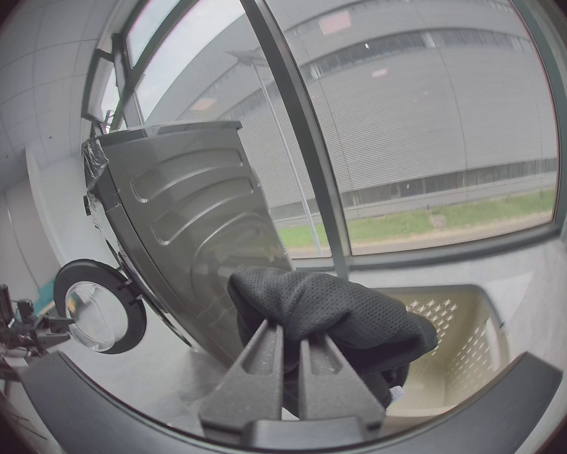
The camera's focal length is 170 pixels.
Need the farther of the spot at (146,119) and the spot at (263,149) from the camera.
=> The spot at (146,119) is further.
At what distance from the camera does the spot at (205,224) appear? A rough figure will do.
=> About 13 inches.
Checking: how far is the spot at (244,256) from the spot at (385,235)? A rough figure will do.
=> It's about 29 inches.
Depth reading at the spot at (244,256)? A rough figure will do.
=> Its depth is about 17 inches.
